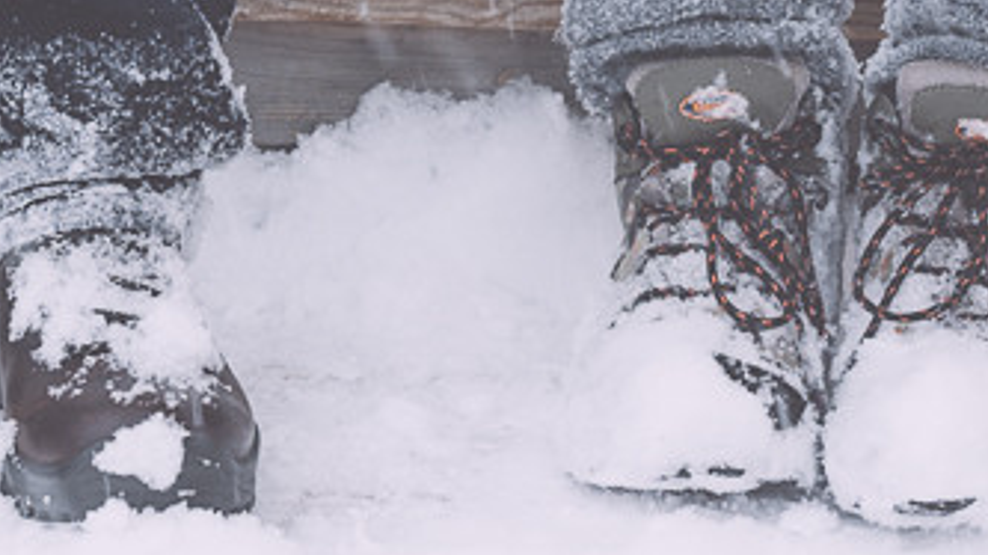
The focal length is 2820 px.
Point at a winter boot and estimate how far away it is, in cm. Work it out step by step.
Location: (965, 304)
Edge pixels: (953, 523), (977, 66)
Apparent span = sqrt((977 - 953)**2 + (523 - 66)**2) = 458 px
Actual span ~ 18.3 cm
Depth = focal length * actual span / apparent span = 2820 * 18.3 / 458 = 112.7 cm
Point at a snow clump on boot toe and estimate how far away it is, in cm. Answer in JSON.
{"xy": [962, 431], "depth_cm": 107.0}
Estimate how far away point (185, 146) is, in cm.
112.8
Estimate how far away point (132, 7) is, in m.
1.10
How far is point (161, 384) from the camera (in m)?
1.08
